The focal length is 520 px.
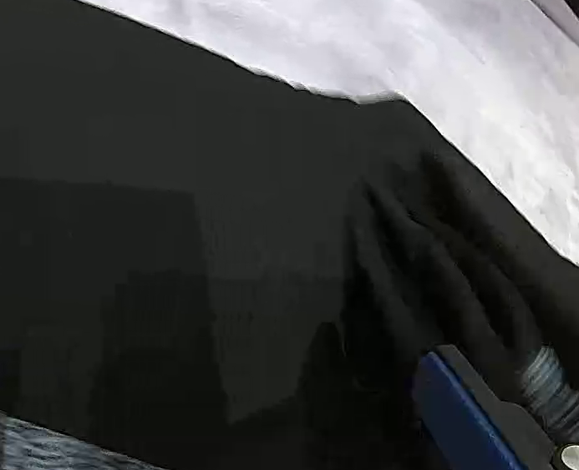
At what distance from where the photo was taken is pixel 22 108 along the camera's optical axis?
15.4 centimetres

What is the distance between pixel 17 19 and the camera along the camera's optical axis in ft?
0.548

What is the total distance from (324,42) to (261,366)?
6.91 inches

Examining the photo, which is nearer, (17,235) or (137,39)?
(17,235)

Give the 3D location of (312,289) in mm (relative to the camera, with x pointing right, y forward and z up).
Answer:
(8, 179, -19)

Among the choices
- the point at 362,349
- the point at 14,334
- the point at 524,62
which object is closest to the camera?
the point at 14,334

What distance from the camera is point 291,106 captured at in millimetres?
210

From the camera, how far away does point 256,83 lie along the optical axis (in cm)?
20.7

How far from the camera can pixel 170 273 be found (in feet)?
0.517

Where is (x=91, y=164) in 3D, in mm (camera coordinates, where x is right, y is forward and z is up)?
(-64, 159, 23)

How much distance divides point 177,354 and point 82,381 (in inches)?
1.16

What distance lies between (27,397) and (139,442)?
3.3 cm

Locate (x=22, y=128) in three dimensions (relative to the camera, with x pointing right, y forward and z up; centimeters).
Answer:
(-8.6, 15.1, 3.5)

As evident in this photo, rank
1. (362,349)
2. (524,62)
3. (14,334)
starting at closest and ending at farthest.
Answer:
(14,334) < (362,349) < (524,62)

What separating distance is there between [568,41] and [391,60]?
288mm

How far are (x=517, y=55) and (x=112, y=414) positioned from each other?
14.62 inches

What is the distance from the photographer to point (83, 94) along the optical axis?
0.168 metres

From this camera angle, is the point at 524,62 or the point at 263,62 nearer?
the point at 263,62

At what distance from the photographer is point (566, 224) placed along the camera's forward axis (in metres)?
0.291

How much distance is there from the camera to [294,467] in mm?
150

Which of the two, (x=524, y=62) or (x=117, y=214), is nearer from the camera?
(x=117, y=214)

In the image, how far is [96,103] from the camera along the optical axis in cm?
16.8

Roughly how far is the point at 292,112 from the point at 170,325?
0.103m
